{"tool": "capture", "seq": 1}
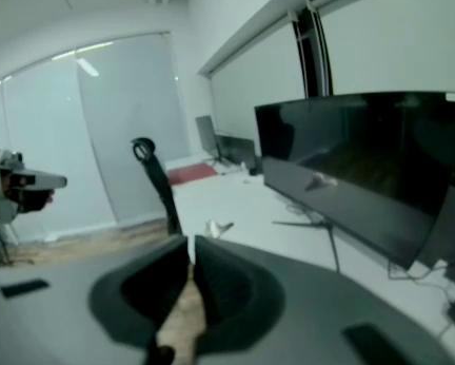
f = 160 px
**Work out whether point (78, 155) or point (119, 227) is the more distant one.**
point (119, 227)

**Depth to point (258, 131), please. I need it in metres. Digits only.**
0.66

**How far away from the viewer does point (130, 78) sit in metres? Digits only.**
1.37

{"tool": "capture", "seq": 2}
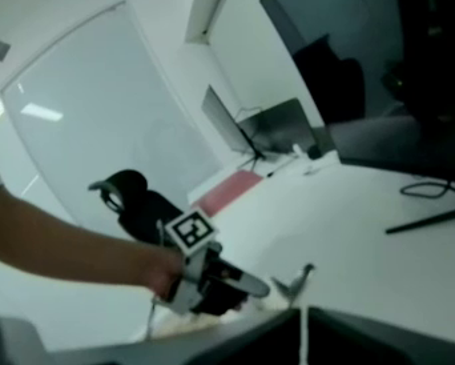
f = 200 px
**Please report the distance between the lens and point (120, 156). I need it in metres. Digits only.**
1.62

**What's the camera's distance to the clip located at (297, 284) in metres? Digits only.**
0.32

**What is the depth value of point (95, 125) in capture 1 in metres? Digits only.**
1.36

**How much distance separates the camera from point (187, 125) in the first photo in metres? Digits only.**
1.85

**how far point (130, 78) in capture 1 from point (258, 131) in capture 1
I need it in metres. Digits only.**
1.74

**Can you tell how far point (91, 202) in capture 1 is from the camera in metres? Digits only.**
1.60

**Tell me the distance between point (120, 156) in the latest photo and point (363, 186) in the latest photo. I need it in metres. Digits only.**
1.69

